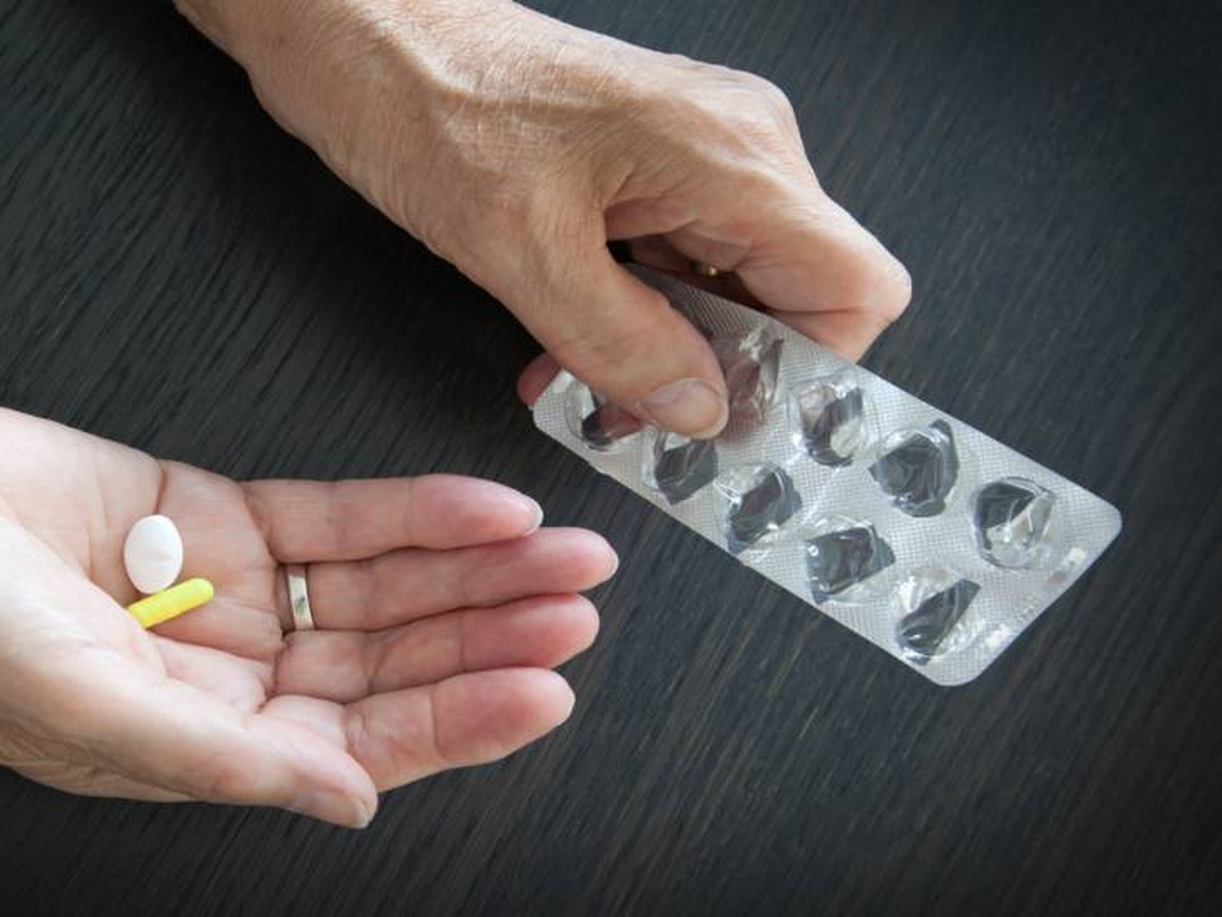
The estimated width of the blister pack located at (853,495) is 45 mm.
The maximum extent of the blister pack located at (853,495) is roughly 108 mm.
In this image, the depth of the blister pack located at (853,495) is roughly 435 mm.
